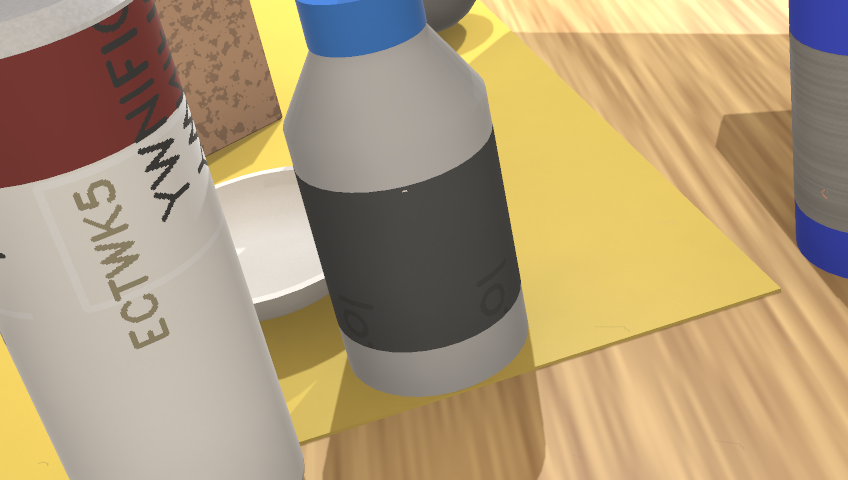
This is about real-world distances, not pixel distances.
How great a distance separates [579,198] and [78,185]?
0.663ft

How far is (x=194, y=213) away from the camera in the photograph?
0.752ft

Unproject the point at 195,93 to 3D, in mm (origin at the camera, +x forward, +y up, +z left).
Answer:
(450, 58, 91)

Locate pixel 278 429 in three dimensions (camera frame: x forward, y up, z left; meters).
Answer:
(0.263, -0.044, 0.034)

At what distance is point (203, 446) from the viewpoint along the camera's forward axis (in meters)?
0.244

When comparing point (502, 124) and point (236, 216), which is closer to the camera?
point (236, 216)

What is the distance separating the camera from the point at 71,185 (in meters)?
0.208

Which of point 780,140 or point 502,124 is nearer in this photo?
point 780,140

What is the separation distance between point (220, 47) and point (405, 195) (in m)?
0.208

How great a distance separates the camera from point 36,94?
0.199 meters

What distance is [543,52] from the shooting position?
1.607 feet

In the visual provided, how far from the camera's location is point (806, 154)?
304mm

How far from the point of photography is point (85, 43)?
0.201 meters

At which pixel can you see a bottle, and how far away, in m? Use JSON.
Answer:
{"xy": [404, 198], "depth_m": 0.270}

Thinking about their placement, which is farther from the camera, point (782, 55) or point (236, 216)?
point (782, 55)

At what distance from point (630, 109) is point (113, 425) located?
0.833ft

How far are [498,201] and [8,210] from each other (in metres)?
0.125

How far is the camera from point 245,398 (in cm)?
24.9
